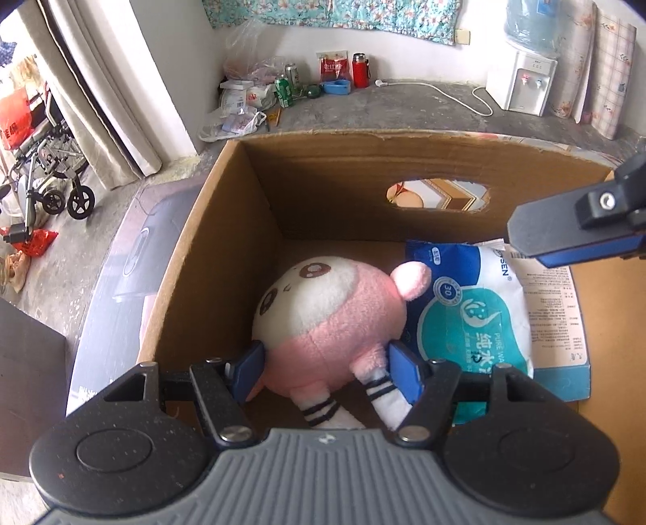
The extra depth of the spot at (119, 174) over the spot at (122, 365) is 80.3 cm.
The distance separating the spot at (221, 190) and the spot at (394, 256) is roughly 14.3 cm.
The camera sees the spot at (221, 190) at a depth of 16.2 cm.
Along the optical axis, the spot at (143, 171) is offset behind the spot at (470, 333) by 95.1 cm.
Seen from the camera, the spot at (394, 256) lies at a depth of 24.0 cm.
